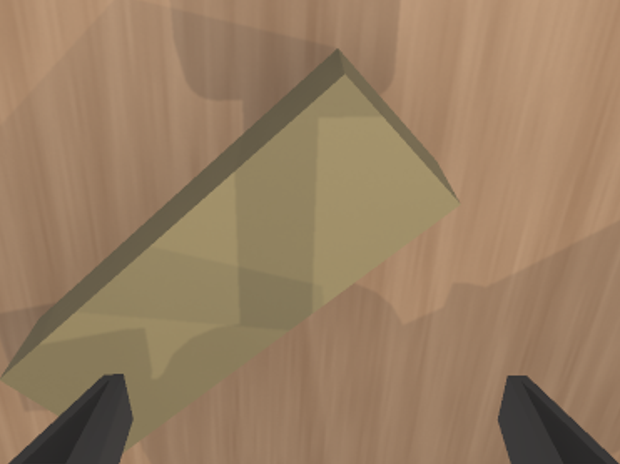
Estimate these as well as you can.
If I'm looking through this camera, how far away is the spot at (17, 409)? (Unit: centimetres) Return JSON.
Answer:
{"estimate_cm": 16.5}
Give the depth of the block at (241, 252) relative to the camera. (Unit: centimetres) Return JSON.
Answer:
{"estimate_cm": 11.3}
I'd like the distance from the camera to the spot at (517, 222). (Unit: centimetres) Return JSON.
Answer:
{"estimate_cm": 13.5}
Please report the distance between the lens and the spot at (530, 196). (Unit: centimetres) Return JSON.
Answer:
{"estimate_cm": 13.2}
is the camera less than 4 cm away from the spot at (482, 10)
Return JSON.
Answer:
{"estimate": false}
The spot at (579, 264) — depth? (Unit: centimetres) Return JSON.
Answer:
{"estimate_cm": 14.2}
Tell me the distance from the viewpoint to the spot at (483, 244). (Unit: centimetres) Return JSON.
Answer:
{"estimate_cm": 13.9}
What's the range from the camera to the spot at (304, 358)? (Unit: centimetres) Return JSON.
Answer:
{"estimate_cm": 15.7}
